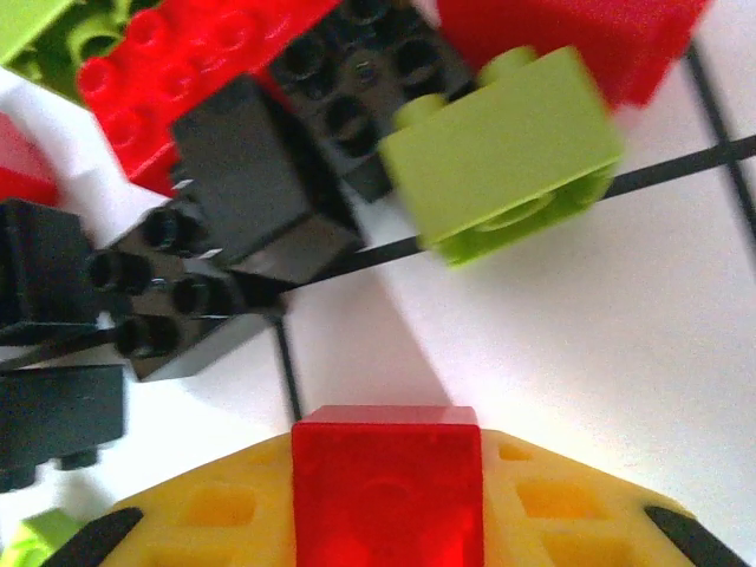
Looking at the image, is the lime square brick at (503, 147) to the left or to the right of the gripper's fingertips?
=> right
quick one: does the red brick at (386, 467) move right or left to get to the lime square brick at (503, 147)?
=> right
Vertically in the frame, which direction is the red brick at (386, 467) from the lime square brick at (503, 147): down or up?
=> down
